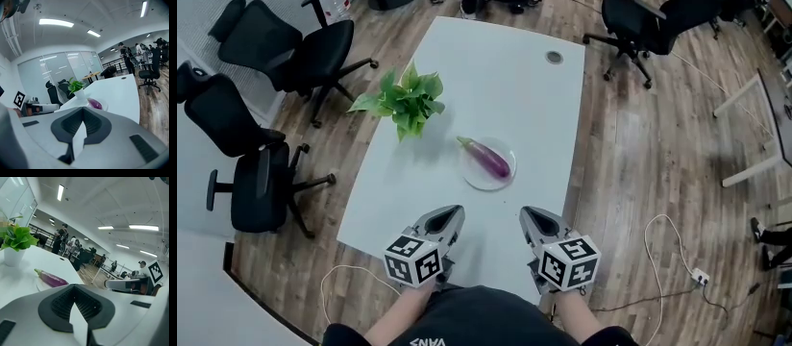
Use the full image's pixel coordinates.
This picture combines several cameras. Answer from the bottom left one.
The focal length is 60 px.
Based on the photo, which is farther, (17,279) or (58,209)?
(58,209)

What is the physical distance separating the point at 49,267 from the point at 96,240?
5260 mm

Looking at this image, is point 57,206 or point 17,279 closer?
point 17,279

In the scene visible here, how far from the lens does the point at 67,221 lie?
12.196 feet

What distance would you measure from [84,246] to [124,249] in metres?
3.767

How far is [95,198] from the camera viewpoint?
2376mm

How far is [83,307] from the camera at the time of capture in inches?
3.46

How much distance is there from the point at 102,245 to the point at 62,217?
3.995m

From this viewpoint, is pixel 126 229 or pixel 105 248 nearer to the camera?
pixel 126 229

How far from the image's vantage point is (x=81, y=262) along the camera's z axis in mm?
1959

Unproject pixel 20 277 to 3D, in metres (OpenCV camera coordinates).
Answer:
(-0.253, 0.074, 0.179)

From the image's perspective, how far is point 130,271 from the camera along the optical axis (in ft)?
16.529

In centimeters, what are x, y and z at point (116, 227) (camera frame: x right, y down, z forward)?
(224.3, -224.9, 385.0)

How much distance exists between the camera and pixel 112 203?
2331 millimetres

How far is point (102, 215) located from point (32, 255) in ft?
14.183

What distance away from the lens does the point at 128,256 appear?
5.351 metres

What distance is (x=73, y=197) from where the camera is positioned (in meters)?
2.491
